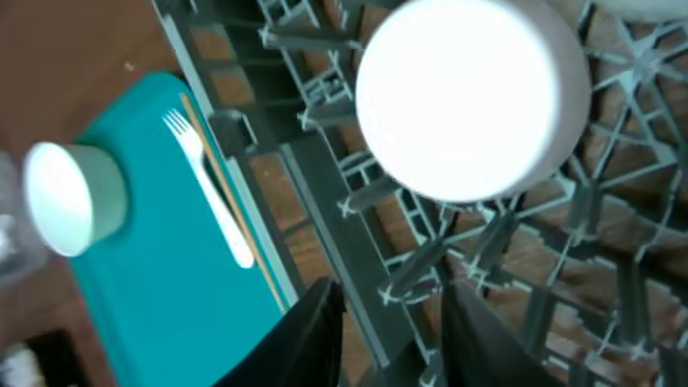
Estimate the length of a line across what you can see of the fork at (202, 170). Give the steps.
Real span ≈ 16.2 cm
Opposite edges: (172, 111), (251, 264)
Span in pixels = √((251 - 172)² + (264 - 111)²) = 172 px
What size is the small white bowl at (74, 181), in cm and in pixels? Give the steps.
Real span ≈ 11.0 cm
Opposite edges: (49, 143), (98, 241)
Span in pixels = √((98 - 49)² + (241 - 143)²) = 110 px
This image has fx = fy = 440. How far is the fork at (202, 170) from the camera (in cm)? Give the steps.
Depth = focal length × real span / span in pixels = 440 × 16.2 / 172 = 41.4 cm
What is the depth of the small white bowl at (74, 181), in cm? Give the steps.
Depth = focal length × real span / span in pixels = 440 × 11.0 / 110 = 44.0 cm
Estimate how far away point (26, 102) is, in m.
0.551
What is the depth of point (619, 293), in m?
0.233
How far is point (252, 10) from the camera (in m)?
0.337
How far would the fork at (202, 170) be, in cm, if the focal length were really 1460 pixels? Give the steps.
Depth = focal length × real span / span in pixels = 1460 × 16.2 / 172 = 137.5 cm
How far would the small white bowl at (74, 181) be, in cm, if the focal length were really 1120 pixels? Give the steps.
Depth = focal length × real span / span in pixels = 1120 × 11.0 / 110 = 112.0 cm
